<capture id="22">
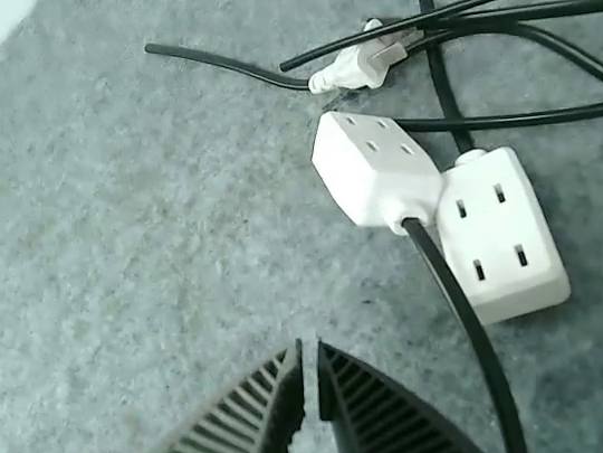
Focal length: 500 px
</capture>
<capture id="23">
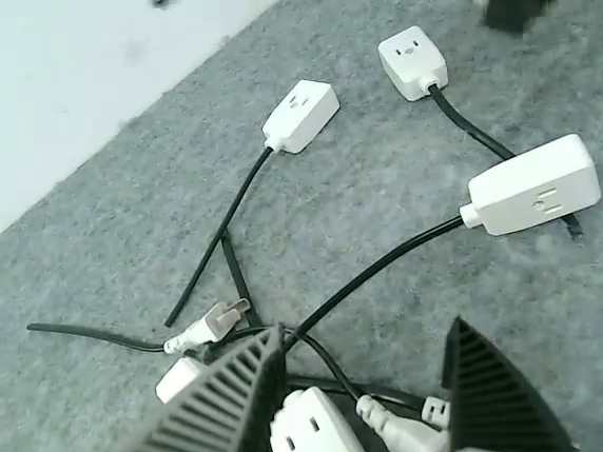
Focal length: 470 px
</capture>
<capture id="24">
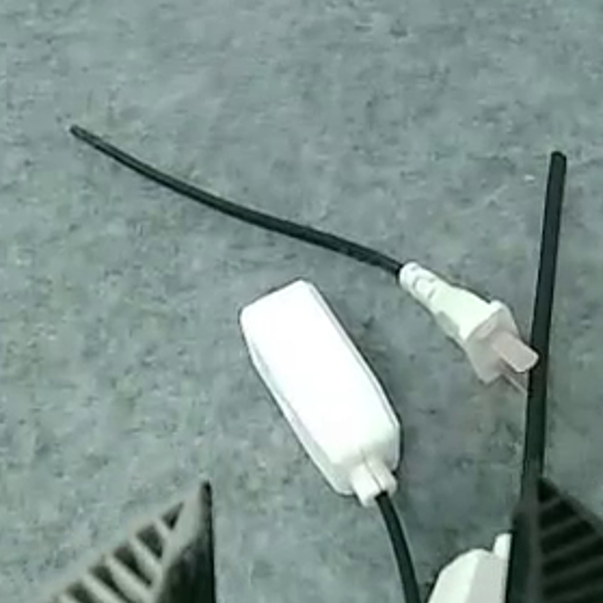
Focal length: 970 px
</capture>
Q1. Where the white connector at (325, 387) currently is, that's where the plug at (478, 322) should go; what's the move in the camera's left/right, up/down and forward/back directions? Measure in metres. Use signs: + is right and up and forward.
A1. [-0.039, -0.016, -0.011]

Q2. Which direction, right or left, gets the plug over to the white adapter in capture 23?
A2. left

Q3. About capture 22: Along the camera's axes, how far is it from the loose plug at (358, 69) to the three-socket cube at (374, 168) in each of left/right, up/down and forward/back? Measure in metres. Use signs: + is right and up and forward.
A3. [+0.005, -0.046, -0.041]

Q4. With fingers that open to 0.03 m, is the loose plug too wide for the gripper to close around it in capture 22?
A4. No

